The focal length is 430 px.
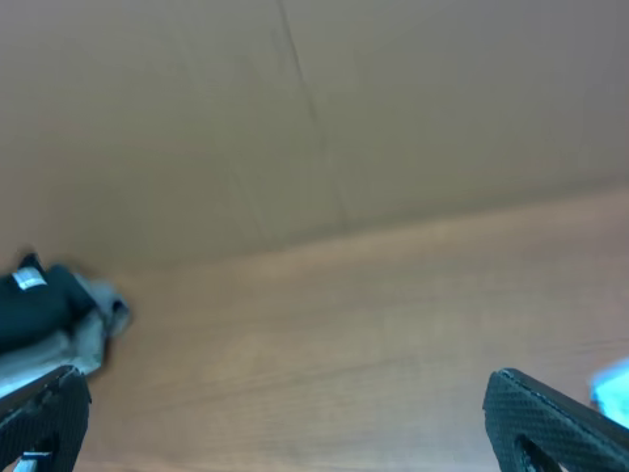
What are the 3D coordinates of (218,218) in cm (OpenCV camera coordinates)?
(-16.7, -3.1, 72.4)

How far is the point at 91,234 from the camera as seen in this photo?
76.3 cm

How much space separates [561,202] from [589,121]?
116mm

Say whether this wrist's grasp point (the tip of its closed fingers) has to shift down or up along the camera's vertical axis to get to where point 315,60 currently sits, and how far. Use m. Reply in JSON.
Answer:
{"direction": "up", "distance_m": 0.265}

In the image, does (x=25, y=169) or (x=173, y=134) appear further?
(x=25, y=169)

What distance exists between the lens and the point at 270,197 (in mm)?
692

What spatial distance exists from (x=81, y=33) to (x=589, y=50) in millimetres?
651

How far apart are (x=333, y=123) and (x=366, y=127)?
0.047 meters

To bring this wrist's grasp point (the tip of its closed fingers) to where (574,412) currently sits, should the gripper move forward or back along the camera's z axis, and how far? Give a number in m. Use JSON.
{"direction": "back", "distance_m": 0.022}

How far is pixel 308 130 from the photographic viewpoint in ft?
2.034

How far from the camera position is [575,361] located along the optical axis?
1.433 ft

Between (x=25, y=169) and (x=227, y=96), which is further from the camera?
(x=25, y=169)

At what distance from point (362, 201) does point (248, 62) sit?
0.272 metres

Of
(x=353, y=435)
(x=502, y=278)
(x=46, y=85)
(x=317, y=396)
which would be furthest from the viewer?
(x=46, y=85)

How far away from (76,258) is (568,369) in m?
0.815

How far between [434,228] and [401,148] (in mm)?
135

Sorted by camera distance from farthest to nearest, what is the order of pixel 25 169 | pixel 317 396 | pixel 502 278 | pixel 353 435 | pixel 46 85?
1. pixel 25 169
2. pixel 46 85
3. pixel 502 278
4. pixel 317 396
5. pixel 353 435

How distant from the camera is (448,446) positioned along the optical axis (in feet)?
1.316

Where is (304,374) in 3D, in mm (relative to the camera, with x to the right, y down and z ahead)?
(-13, 165, 509)

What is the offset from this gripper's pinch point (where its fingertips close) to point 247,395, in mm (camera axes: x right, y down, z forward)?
(-75, 157, 412)

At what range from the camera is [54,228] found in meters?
0.762

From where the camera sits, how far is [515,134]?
23.94 inches

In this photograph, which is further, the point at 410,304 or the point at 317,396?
the point at 410,304

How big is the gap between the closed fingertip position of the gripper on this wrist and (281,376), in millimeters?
445

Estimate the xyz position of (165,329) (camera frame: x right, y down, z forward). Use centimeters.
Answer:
(-23.1, 14.5, 64.5)

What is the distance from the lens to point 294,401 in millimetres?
482

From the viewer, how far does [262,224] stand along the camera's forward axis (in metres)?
0.727
